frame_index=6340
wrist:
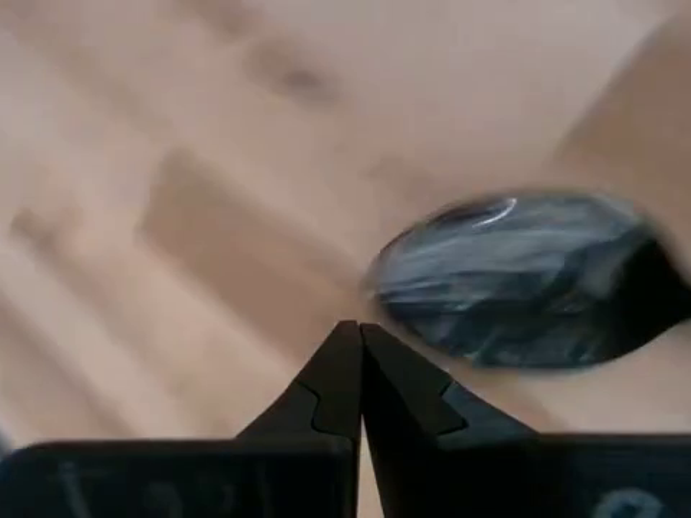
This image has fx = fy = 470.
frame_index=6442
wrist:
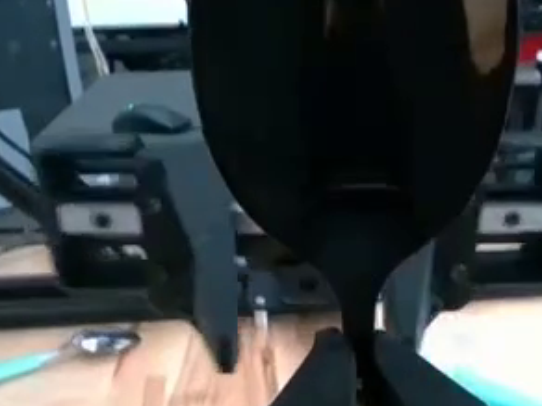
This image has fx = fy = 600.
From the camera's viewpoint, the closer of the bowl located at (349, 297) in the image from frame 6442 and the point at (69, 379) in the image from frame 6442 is the bowl located at (349, 297) in the image from frame 6442.
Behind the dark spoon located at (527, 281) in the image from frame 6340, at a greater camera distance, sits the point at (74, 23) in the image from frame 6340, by 40 mm.
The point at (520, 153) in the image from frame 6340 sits 115 mm from the camera.
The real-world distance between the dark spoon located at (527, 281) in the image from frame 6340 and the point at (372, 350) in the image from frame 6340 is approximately 50 mm.
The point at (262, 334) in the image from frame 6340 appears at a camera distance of 163 mm.
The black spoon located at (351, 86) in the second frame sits 91 mm from the camera.
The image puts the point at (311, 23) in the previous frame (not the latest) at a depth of 125 mm.
